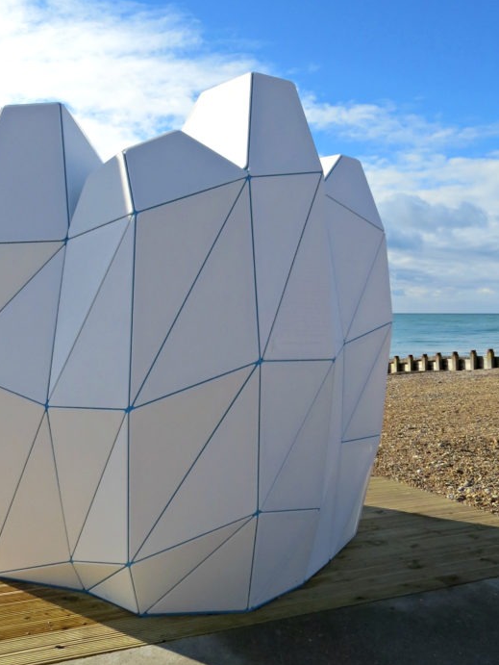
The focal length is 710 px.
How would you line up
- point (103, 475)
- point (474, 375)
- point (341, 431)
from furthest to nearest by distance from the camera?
point (474, 375)
point (341, 431)
point (103, 475)

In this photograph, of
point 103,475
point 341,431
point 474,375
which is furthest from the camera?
point 474,375

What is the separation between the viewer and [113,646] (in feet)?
18.5

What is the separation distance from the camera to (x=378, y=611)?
634 cm

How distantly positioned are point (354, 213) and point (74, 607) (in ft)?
15.9

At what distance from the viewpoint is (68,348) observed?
20.1 feet

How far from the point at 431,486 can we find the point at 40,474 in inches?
267

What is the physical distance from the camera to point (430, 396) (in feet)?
72.0

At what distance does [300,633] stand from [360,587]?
3.68ft

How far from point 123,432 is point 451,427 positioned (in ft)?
40.1

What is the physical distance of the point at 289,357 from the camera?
20.0ft

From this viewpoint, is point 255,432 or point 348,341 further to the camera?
point 348,341

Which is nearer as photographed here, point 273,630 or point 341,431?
point 273,630

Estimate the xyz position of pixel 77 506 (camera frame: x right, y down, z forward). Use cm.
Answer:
(-150, 150, 621)

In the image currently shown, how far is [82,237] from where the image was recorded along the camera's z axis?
6.34 m

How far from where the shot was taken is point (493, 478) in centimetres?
1167

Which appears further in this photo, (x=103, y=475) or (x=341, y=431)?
(x=341, y=431)

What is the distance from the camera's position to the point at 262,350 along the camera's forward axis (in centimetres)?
593

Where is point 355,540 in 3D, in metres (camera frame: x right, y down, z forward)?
(1.16, 2.29, 8.12)

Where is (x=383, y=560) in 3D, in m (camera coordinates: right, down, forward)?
(1.36, 2.32, 7.52)

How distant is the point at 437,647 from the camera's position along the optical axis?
574 centimetres

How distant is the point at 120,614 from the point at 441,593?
9.57 feet

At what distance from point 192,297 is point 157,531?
1923mm
